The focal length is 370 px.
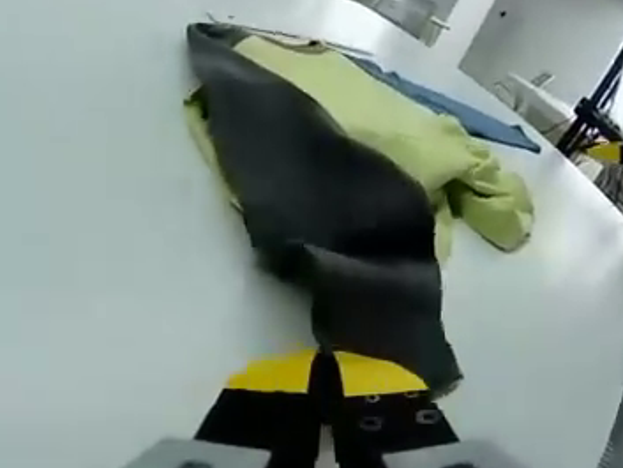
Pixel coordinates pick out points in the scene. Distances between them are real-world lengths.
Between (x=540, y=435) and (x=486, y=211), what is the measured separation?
178 millimetres

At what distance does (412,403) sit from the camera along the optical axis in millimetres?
83

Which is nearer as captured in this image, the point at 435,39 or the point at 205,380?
the point at 205,380

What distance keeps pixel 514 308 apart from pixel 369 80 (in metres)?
0.32

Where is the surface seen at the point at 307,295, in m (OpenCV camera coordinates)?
(-0.002, 0.029, 0.175)

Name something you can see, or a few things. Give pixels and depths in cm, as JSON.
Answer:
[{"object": "garment", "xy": [348, 161], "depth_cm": 19.0}]

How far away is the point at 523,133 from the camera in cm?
63.1

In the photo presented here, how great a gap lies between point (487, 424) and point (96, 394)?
0.17 m

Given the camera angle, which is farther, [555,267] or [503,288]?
[555,267]

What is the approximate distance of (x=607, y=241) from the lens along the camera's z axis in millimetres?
430

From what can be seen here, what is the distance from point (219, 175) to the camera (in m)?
0.21

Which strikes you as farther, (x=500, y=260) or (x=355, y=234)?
(x=500, y=260)

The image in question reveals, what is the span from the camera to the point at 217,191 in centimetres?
20.0

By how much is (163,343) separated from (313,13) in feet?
2.37

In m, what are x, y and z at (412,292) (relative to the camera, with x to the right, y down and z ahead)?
(0.042, 0.025, 0.153)

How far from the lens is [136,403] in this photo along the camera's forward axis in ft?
0.36

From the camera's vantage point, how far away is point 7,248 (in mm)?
121

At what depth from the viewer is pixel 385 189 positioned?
7.05 inches
